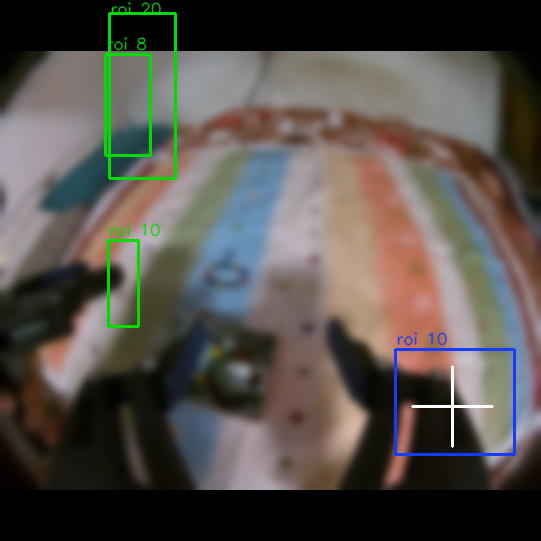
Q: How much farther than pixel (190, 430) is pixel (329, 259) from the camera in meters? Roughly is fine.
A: 0.13
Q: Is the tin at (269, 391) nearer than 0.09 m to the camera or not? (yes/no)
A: No
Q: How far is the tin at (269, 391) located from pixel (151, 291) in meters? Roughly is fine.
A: 0.25
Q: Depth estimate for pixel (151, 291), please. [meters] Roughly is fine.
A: 0.31
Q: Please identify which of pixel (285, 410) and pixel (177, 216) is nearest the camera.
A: pixel (285, 410)
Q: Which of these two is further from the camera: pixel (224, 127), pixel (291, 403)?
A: pixel (224, 127)
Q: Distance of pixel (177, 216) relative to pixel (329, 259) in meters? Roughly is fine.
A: 0.34
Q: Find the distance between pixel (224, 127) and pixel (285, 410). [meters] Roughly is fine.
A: 0.97
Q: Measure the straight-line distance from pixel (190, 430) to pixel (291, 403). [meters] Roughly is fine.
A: 0.13
